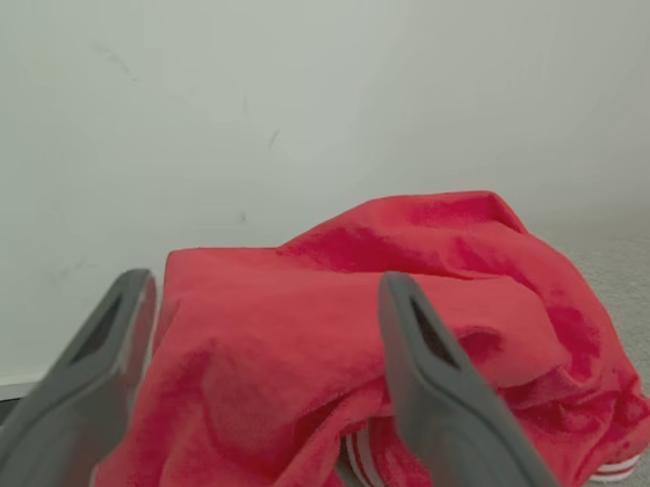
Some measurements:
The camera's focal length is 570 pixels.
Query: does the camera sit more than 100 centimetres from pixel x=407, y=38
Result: no
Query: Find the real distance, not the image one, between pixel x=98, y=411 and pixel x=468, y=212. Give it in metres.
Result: ~0.200 metres
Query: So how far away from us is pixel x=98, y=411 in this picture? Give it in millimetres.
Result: ~79 millimetres
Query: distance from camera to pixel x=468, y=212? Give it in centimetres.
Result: ~25.1 centimetres
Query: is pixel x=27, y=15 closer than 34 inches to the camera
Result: yes
